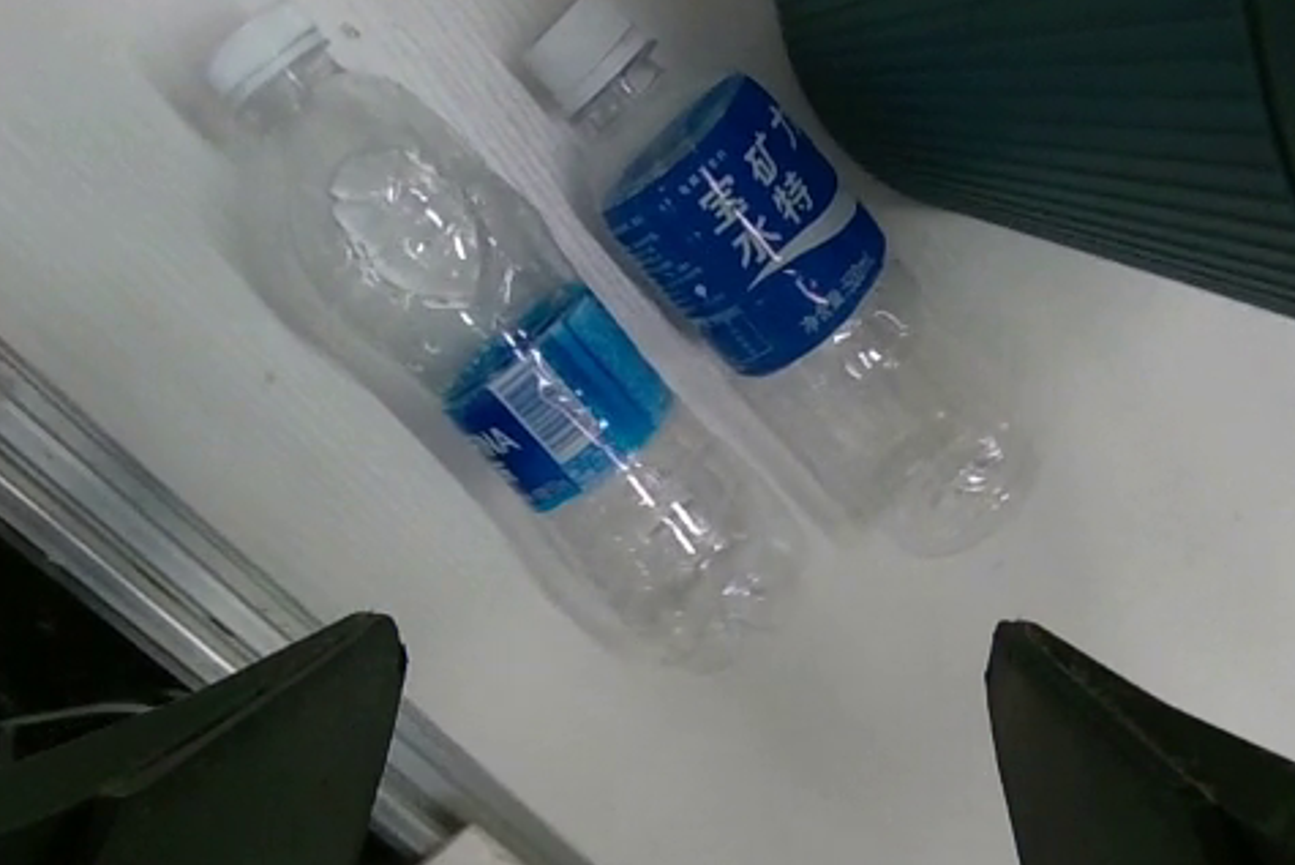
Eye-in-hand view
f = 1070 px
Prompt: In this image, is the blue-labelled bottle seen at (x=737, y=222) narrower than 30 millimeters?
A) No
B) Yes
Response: A

